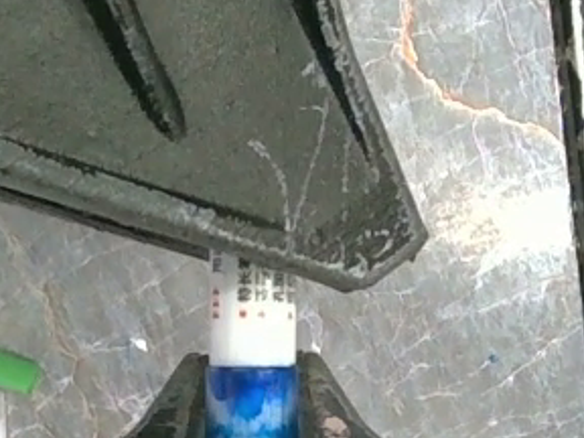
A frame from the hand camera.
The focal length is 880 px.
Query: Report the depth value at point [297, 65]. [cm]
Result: Point [297, 65] sits about 10.5 cm away.
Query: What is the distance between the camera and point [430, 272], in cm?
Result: That's 31.5 cm.
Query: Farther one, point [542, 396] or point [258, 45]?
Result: Looks like point [542, 396].
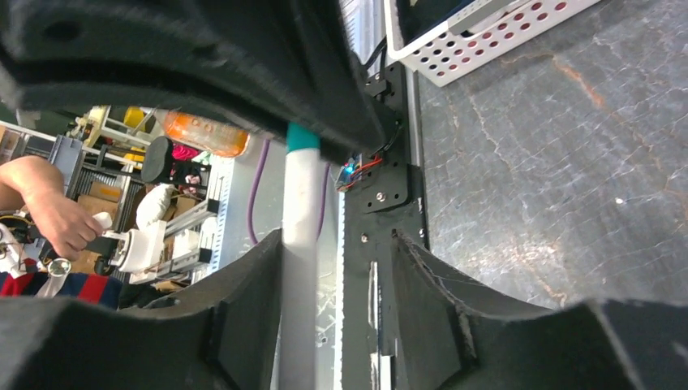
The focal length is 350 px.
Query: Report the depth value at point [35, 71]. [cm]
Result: Point [35, 71] sits about 9.3 cm away.
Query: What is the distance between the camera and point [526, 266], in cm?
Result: That's 28.6 cm.
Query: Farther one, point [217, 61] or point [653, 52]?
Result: Looks like point [653, 52].
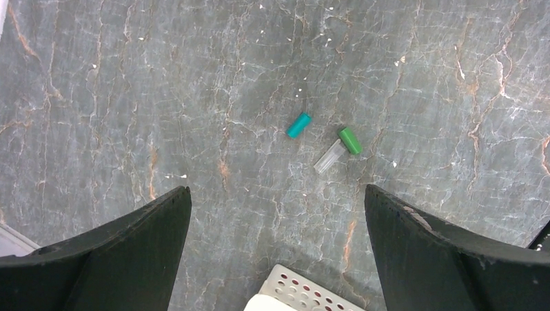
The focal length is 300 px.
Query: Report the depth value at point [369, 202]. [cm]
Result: Point [369, 202] sits about 13.9 cm away.
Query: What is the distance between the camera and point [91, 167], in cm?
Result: That's 42.1 cm.
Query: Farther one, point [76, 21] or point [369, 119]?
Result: Looks like point [76, 21].
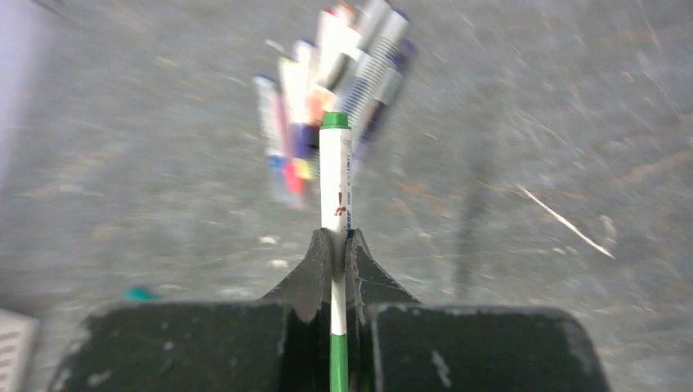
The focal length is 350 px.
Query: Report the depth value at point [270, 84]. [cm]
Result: Point [270, 84] sits about 35.2 cm away.
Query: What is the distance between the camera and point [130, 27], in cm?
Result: That's 47.5 cm.
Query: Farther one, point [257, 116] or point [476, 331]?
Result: Looks like point [257, 116].
